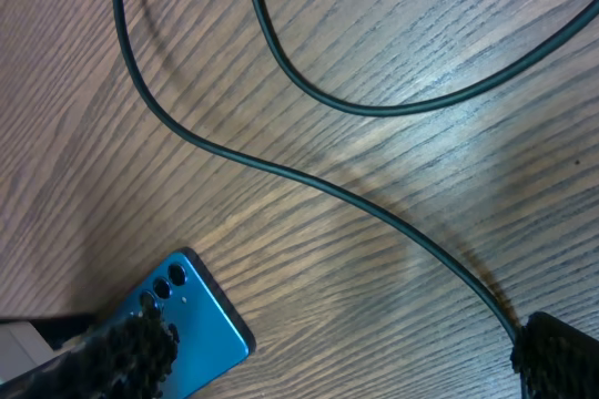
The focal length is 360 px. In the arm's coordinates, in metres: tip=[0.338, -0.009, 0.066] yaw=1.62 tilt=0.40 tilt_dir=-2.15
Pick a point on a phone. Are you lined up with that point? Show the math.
Phone: at (181, 293)
Going straight down, the gripper lands at: (406, 244)
Offset right in the image ≈ -0.132 m
Offset up in the image ≈ -0.045 m
Image right, in the arm's axes = (cos(yaw), sin(yaw)) = (cos(1.62), sin(1.62)) = (-0.049, 0.999)
Image up, in the arm's axes = (-sin(yaw), cos(yaw)) = (-0.999, -0.049)
Move = offset right · image right + offset up · image up = -0.132 · (-0.049, 0.999) + (-0.045) · (-0.999, -0.049) = (0.051, -0.130) m
Target = tip + move = (0.338, -0.009) + (0.051, -0.130) = (0.389, -0.139) m
Length of the move = √(0.051² + (-0.130)²) = 0.140 m
Lined up (within 0.02 m)? 0.140 ≥ 0.02, so no
